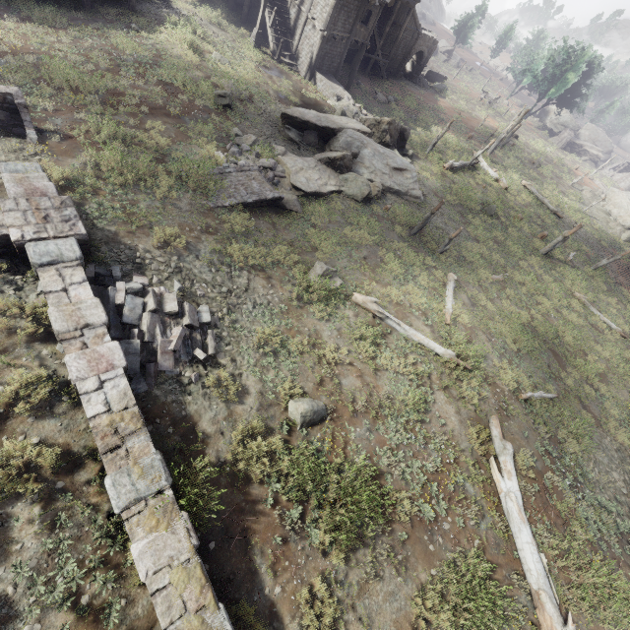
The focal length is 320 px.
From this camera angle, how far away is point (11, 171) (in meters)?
8.45

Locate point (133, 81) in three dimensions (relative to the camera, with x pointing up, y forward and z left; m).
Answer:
(10.40, 14.02, 8.08)

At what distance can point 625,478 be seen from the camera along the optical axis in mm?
11945

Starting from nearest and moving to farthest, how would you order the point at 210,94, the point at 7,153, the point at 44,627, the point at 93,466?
the point at 44,627
the point at 93,466
the point at 7,153
the point at 210,94

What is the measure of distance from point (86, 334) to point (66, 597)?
4.17 m

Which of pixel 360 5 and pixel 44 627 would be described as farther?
pixel 360 5

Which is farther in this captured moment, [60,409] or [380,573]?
[380,573]

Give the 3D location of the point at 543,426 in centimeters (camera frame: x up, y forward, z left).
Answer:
(-388, 1094, -795)

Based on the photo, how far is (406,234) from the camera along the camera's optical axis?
55.0ft

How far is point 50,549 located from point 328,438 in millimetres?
5551

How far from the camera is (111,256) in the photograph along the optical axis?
8250mm

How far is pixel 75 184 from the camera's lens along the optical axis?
927 cm

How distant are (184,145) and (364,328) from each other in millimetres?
10501

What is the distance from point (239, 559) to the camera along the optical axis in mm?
6016

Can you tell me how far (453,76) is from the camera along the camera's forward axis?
190 feet

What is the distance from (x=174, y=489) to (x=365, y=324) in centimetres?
728

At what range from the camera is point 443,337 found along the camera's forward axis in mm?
11977

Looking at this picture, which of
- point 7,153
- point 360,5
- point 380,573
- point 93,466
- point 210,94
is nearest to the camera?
point 93,466

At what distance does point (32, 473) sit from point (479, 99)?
6847 centimetres

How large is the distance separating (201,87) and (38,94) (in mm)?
7543

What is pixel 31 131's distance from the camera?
385 inches

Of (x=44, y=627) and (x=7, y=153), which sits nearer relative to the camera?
(x=44, y=627)

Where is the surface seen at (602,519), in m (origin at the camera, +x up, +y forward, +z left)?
(-6.19, 9.55, -8.73)
